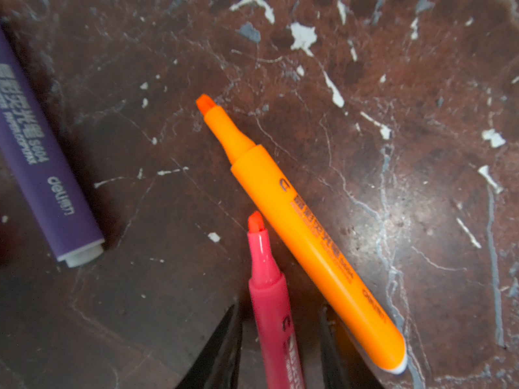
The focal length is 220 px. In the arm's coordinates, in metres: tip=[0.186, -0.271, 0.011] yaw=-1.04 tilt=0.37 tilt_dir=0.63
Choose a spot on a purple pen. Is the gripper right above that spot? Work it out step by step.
Purple pen: at (59, 192)
Going straight down, the gripper lands at: (279, 316)
Error right in the image ≈ -0.087 m
Error up in the image ≈ 0.052 m
Image right, in the arm's axes = (cos(yaw), sin(yaw)) = (cos(-1.04), sin(-1.04)) = (0.506, -0.862)
Image up, in the arm's axes = (-sin(yaw), cos(yaw)) = (0.862, 0.506)
Move = error right · image right + error up · image up = -0.087 · (0.506, -0.862) + 0.052 · (0.862, 0.506) = (0.001, 0.101) m
Goal = tip + move = (0.186, -0.271) + (0.001, 0.101) = (0.187, -0.170) m
Length of the move = √(0.001² + 0.101²) = 0.101 m
Lined up (within 0.02 m)? 0.101 ≥ 0.02, so no
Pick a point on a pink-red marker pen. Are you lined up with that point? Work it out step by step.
Pink-red marker pen: at (266, 282)
Going straight down, the gripper lands at: (279, 316)
Error right in the image ≈ -0.005 m
Error up in the image ≈ 0.019 m
Image right, in the arm's axes = (cos(yaw), sin(yaw)) = (cos(-1.04), sin(-1.04)) = (0.506, -0.862)
Image up, in the arm's axes = (-sin(yaw), cos(yaw)) = (0.862, 0.506)
Move = error right · image right + error up · image up = -0.005 · (0.506, -0.862) + 0.019 · (0.862, 0.506) = (0.014, 0.014) m
Goal = tip + move = (0.186, -0.271) + (0.014, 0.014) = (0.200, -0.257) m
Length of the move = √(0.014² + 0.014²) = 0.01980 m
Lined up (within 0.02 m)? 0.01980 < 0.02, so yes
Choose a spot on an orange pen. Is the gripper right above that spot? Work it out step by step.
Orange pen: at (269, 188)
Going straight down, the gripper lands at: (279, 316)
Error right in the image ≈ -0.004 m
Error up in the image ≈ 0.053 m
Image right, in the arm's axes = (cos(yaw), sin(yaw)) = (cos(-1.04), sin(-1.04)) = (0.506, -0.862)
Image up, in the arm's axes = (-sin(yaw), cos(yaw)) = (0.862, 0.506)
Move = error right · image right + error up · image up = -0.004 · (0.506, -0.862) + 0.053 · (0.862, 0.506) = (0.044, 0.030) m
Goal = tip + move = (0.186, -0.271) + (0.044, 0.030) = (0.230, -0.241) m
Length of the move = √(0.044² + 0.030²) = 0.053 m
Lined up (within 0.02 m)? 0.053 ≥ 0.02, so no
